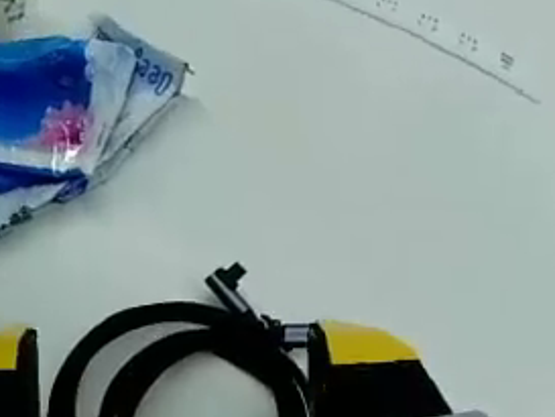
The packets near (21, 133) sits 20.5 cm from the camera.
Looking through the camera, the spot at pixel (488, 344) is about 20.4 cm away.
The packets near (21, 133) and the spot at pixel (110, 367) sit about 13.7 cm from each other.
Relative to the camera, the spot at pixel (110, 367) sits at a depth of 17.4 cm.
